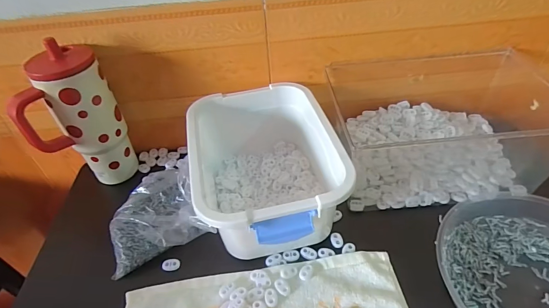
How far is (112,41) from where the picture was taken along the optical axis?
0.490 m

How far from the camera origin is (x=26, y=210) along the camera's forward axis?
82.1 cm

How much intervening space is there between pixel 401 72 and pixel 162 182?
0.417 metres

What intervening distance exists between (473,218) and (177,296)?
0.414 m

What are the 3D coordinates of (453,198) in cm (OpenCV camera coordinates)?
(26.6, 6.7, 49.7)

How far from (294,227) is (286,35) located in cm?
28.4

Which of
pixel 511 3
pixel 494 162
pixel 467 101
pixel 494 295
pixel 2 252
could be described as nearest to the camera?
pixel 494 295

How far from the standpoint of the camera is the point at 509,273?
1.357ft

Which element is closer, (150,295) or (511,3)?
(150,295)

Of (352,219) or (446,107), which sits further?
(446,107)

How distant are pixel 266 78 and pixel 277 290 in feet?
1.060

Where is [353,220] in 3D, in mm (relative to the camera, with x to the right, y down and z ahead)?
(118, 99, 497)

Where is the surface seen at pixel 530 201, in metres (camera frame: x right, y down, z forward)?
(0.359, 0.067, 0.470)

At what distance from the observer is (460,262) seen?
41.9 cm

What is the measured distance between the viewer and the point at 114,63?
52.5 centimetres

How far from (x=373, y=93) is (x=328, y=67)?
0.319 feet

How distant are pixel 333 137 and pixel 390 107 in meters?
0.198

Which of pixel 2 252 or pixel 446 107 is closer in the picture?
pixel 446 107

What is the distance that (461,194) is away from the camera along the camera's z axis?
50.0cm

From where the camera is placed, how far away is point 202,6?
1.513ft

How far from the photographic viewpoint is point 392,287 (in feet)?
1.336

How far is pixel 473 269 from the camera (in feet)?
1.364

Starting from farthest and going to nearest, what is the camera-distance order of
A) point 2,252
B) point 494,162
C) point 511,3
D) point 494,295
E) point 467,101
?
point 2,252 > point 467,101 > point 494,162 > point 511,3 > point 494,295
